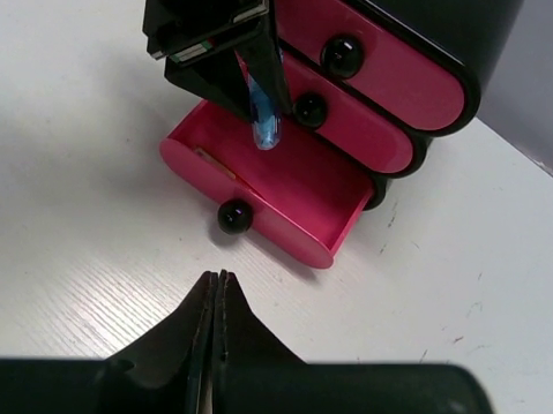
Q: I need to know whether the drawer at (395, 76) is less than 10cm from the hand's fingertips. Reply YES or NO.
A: NO
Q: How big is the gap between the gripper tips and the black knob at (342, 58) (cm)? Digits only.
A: 21.8
